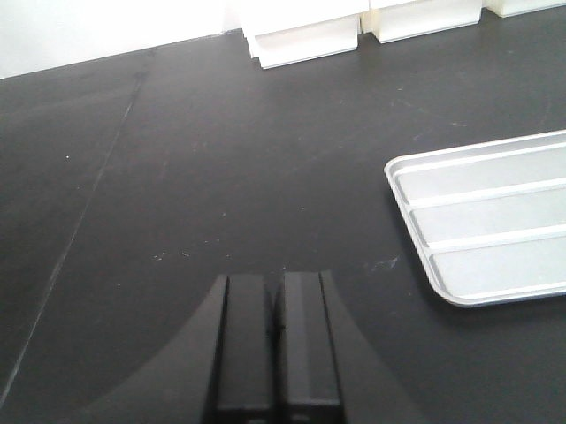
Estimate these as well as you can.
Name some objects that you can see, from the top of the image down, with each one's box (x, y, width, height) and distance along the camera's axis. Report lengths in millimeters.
- white plastic bin: [362, 0, 121, 42], 553 mm
- silver metal tray: [385, 131, 181, 176], 294 mm

